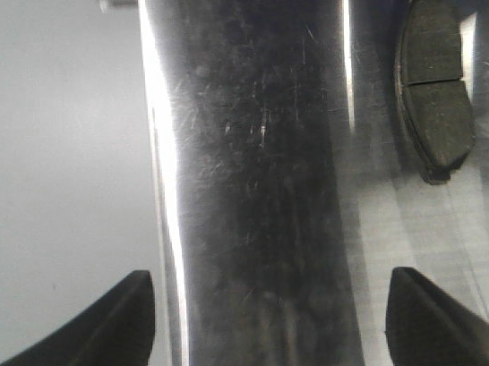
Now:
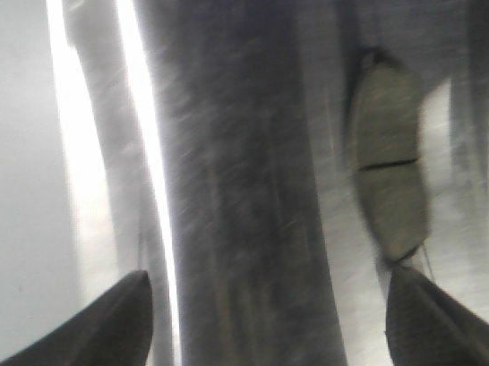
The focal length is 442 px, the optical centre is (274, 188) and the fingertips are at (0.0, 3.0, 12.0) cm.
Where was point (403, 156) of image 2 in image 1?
[446, 75]
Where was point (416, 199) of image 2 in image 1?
[462, 111]
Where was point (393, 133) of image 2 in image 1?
[437, 54]
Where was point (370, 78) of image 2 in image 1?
[414, 7]
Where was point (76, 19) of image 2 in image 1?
out of view
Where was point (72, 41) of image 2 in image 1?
out of view
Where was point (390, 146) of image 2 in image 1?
[434, 66]
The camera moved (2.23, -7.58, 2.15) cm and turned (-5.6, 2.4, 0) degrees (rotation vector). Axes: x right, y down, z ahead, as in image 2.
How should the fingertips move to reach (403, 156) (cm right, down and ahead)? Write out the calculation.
Same point in image 1: (446, 75)
Lens distortion: small
Without the rotation = (446, 75) rotated by (5.6, -2.4, 0) degrees = (430, 30)
Parallax in y = 30 - 156 = -126 px
Pixels from centre = 30 - 188 = -158 px
Depth = (focal length * move down - pixels from centre * move ahead) / parallax = (442 * (-7.58) - (-158) * 2.15) / (-126) = (-3350.36 - (-339.7)) / (-126) = -3010.66 / (-126) = 23.9 cm
Right of the camera = (x - centre x) * depth / focal length = (403 - 274) * 23.9 / 442 = 7.0 cm
Down from the camera = (y - centre y) * depth / focal length = (156 - 188) * 23.9 / 442 = -1.7 cm
From the fingertips = (right, down, depth) - fingertips = (7.0, -1.7, 23.9) - (0.0, 3.0, 12.0) = (7.0, -4.7, 11.9) cm
Between the fingers? no
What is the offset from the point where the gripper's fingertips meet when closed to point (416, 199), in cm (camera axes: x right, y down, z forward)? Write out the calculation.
Same point in image 1: (462, 111)
Lens distortion: small
Without the rotation = (462, 111) rotated by (5.6, -2.4, 0) degrees = (444, 67)
Parallax in y = 67 - 199 = -132 px
Pixels from centre = 67 - 188 = -121 px
Depth = (focal length * move down - pixels from centre * move ahead) / parallax = (442 * (-7.58) - (-121) * 2.15) / (-132) = (-3350.36 - (-260.15)) / (-132) = -3090.21 / (-132) = 23.4 cm
Right of the camera = (x - centre x) * depth / focal length = (416 - 274) * 23.4 / 442 = 7.5 cm
Down from the camera = (y - centre y) * depth / focal length = (199 - 188) * 23.4 / 442 = 0.6 cm
From the fingertips = (right, down, depth) - fingertips = (7.5, 0.6, 23.4) - (0.0, 3.0, 12.0) = (7.5, -2.4, 11.4) cm
Between the fingers? no
